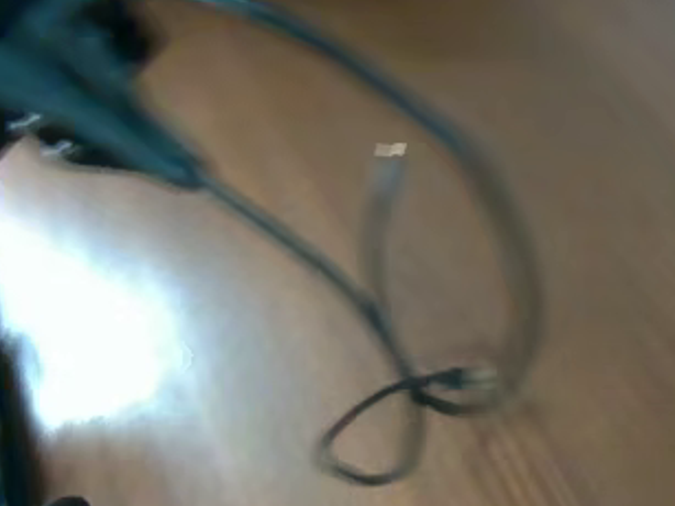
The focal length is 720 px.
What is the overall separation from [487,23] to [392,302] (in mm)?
303

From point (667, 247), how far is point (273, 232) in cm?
33.1

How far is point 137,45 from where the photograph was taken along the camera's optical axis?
325 millimetres

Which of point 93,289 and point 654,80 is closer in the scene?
point 654,80

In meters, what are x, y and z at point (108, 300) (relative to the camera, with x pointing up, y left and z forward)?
(-0.043, 0.198, 0.672)

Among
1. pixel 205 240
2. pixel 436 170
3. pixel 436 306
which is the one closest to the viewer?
pixel 436 306

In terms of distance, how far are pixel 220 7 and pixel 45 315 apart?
38.0 centimetres

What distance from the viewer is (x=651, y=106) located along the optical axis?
572 millimetres

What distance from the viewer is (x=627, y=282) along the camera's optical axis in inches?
19.83

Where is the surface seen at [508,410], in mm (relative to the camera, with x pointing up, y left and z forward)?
(-111, -121, 489)

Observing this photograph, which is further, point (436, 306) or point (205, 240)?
point (205, 240)

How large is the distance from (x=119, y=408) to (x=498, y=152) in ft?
1.24

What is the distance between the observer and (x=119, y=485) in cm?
57.4

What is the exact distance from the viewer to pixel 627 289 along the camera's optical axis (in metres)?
0.50

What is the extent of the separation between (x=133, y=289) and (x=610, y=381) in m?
0.42

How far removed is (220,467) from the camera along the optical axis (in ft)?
1.80

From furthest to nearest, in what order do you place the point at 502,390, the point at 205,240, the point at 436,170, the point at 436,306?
the point at 205,240 > the point at 436,170 > the point at 436,306 > the point at 502,390

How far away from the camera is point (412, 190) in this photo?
61.5 centimetres

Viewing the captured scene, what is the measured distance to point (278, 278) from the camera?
2.030 ft

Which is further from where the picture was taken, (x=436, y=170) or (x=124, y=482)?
(x=436, y=170)

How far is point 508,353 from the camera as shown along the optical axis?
51.1cm

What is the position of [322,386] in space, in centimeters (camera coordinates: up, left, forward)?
(-10.2, 1.0, 55.3)

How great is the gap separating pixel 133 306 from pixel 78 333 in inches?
2.11
